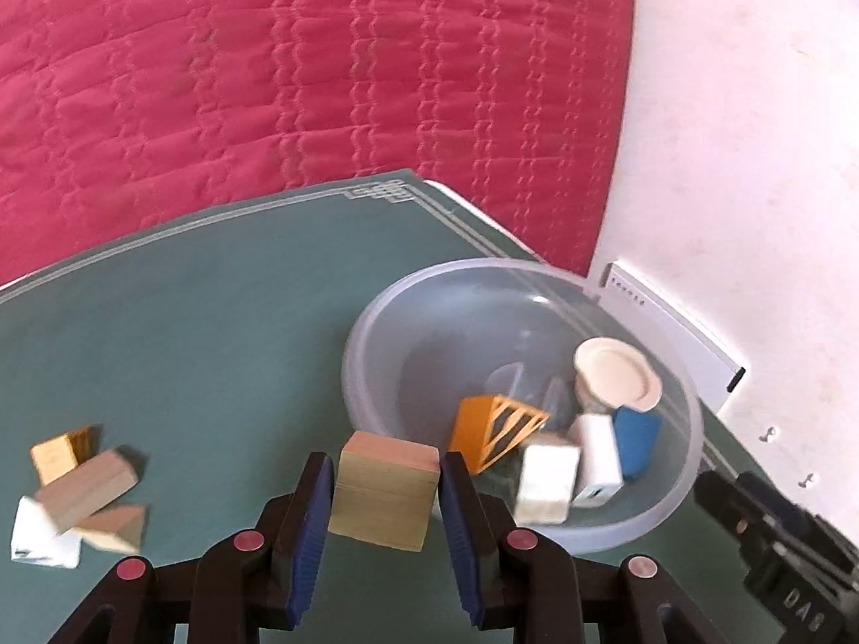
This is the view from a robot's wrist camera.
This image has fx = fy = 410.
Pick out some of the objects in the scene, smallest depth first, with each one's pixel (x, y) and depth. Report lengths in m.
- white block: [599, 476], 0.178 m
- white block: [548, 475], 0.184 m
- blue block: [636, 432], 0.203 m
- round beige lid: [614, 372], 0.239 m
- clear plastic bowl: [439, 336], 0.281 m
- white power strip: [716, 370], 0.637 m

